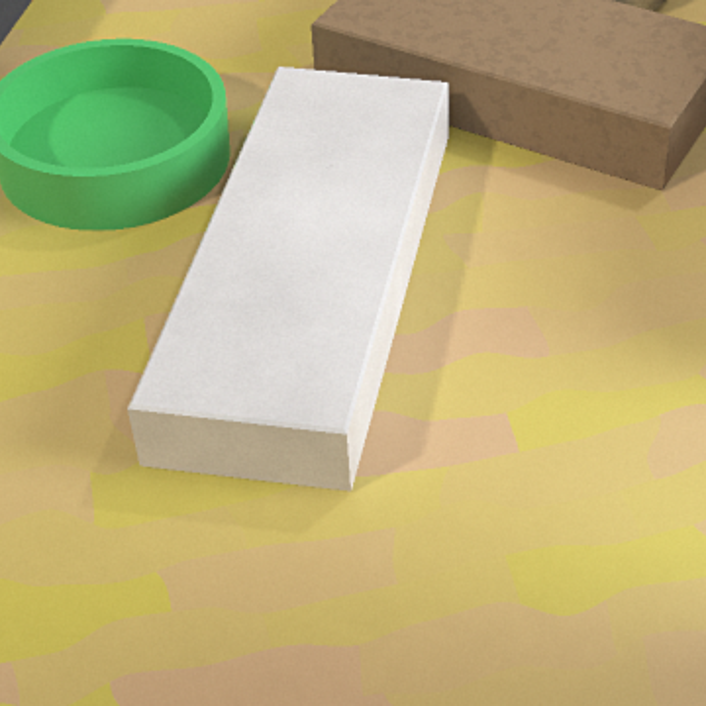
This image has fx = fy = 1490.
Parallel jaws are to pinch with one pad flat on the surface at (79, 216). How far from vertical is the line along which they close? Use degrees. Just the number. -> 88
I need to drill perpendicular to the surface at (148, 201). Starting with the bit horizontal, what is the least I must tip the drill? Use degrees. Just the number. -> 2
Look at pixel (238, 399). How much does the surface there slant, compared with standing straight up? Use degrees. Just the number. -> 90
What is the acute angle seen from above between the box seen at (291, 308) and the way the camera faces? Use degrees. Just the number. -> 14
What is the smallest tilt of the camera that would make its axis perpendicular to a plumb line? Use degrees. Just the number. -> 44
